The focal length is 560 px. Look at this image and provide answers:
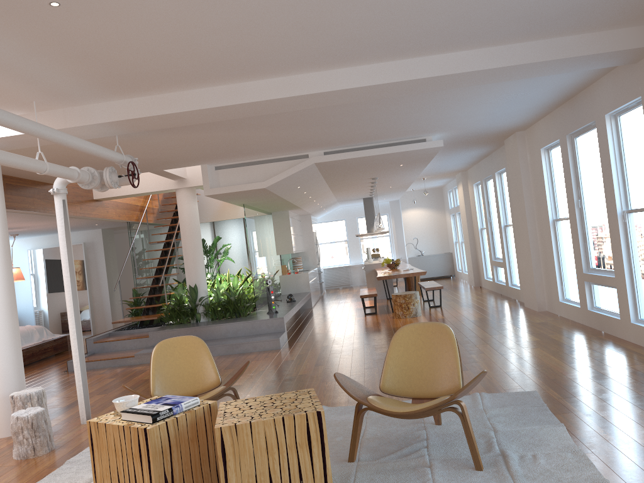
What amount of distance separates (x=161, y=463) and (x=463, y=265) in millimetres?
13041

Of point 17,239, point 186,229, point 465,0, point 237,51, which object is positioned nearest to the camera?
point 465,0

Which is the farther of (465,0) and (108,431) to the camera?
(465,0)

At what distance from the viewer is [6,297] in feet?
16.5

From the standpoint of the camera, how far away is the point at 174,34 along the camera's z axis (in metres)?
3.56

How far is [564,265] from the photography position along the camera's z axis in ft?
24.8

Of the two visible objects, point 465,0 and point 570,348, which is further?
point 570,348

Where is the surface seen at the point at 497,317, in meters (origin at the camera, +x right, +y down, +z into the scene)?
(2.61, 1.12, 8.27)

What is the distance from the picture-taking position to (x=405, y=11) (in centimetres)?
364

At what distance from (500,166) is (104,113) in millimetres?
7231

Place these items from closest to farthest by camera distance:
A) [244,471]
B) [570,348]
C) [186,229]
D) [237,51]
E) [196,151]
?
[244,471]
[237,51]
[570,348]
[196,151]
[186,229]

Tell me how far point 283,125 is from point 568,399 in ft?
12.6

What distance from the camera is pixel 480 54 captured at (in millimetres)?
4569

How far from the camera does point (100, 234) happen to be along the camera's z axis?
12.5 metres

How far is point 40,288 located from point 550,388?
11464mm

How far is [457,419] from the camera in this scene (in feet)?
13.0

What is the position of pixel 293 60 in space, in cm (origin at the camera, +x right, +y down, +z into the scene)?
(-22, -140, 430)

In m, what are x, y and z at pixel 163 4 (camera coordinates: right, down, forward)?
(-0.89, -1.33, 3.14)

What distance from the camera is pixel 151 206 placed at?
1172cm

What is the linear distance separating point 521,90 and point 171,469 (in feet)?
16.1

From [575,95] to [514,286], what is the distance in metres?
4.66

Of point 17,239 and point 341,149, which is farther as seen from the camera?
point 17,239

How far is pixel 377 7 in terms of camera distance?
3.51 metres
